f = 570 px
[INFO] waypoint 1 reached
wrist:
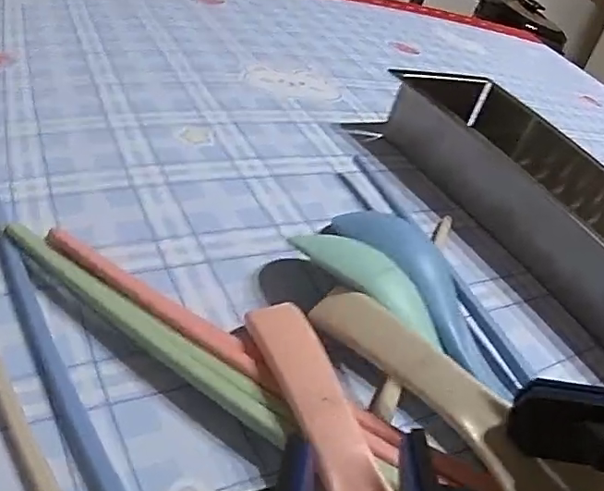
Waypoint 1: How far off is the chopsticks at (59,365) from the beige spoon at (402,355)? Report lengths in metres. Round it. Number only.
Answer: 0.10
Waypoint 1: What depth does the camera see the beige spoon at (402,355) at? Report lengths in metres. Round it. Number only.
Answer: 0.17
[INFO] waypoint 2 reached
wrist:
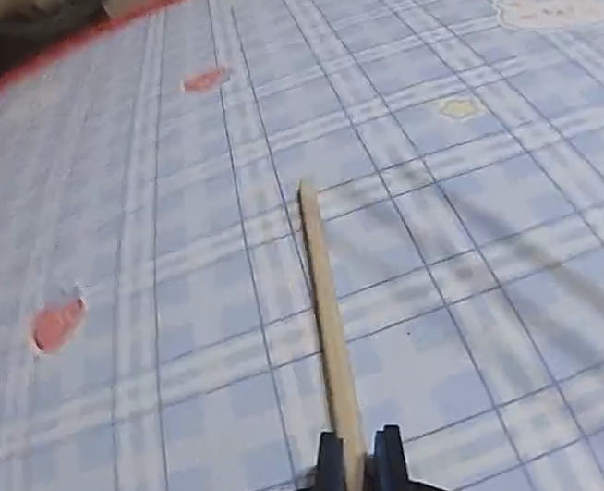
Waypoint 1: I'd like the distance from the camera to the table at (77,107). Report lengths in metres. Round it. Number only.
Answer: 0.27
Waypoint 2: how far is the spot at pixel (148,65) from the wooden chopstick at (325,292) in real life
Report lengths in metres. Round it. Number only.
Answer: 0.25
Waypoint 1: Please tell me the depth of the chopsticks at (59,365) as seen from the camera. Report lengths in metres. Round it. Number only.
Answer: 0.15
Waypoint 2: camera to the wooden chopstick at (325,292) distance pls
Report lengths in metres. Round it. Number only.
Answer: 0.17
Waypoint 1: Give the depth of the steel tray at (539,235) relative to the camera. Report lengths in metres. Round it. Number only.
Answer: 0.25
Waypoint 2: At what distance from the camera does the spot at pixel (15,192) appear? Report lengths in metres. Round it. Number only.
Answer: 0.29
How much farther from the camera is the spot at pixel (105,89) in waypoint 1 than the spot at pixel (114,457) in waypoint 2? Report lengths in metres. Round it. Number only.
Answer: 0.14
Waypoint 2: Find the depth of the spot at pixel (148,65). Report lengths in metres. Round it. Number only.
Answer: 0.35
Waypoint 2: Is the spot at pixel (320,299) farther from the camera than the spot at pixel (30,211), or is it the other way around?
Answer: spot at pixel (30,211)
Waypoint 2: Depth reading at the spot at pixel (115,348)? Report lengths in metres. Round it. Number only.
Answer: 0.18
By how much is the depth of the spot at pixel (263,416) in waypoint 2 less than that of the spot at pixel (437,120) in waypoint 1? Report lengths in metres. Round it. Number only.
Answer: 0.15
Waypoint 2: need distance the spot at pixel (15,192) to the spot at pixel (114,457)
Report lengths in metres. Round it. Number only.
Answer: 0.20
